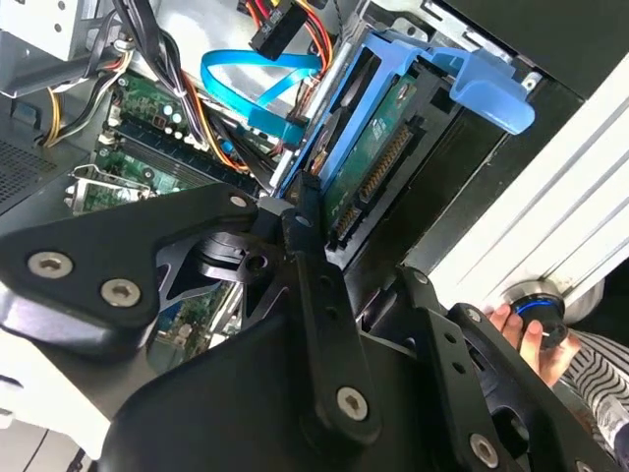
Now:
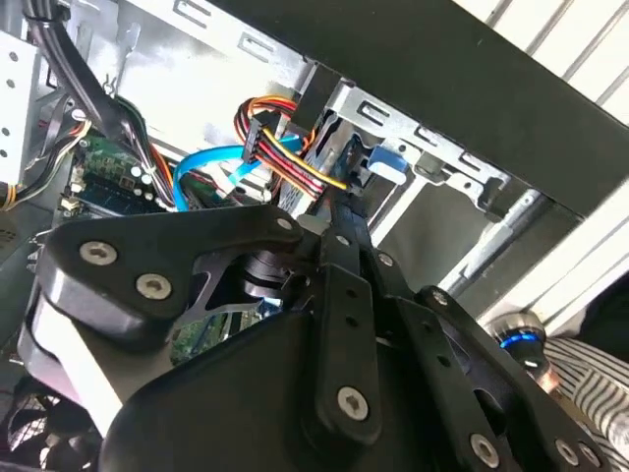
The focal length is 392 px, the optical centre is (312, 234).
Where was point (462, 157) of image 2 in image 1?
[465, 34]
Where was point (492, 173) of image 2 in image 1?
[494, 52]
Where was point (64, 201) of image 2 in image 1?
[101, 137]
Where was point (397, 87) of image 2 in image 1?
out of view
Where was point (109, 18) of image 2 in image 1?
out of view
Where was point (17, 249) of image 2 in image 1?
[56, 178]
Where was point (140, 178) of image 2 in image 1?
[171, 117]
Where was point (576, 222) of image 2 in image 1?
[577, 105]
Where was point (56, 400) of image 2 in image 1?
hidden
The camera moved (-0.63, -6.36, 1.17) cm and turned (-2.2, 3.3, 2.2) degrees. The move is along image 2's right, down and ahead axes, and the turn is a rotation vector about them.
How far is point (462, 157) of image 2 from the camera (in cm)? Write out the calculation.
Same point in image 1: (465, 34)
Lens distortion: small
With the camera's turn undone = (465, 34) rotated by (2.2, -3.3, -2.2) degrees = (434, 14)
Shift in y = 14 - 157 = -143 px
Pixels from centre = 14 - 234 = -220 px
Depth = (focal length * move down - pixels from centre * move ahead) / shift = (392 * (-6.36) - (-220) * 1.17) / (-143) = (-2493.12 - (-257.4)) / (-143) = -2235.72 / (-143) = 15.6 cm
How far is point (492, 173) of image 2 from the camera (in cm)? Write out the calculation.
Same point in image 1: (494, 52)
Lens distortion: small
With the camera's turn undone = (494, 52) rotated by (2.2, -3.3, -2.2) degrees = (463, 32)
Shift in y = 32 - 173 = -141 px
Pixels from centre = 32 - 234 = -202 px
Depth = (focal length * move down - pixels from centre * move ahead) / shift = (392 * (-6.36) - (-202) * 1.17) / (-141) = (-2493.12 - (-236.34)) / (-141) = -2256.78 / (-141) = 16.0 cm
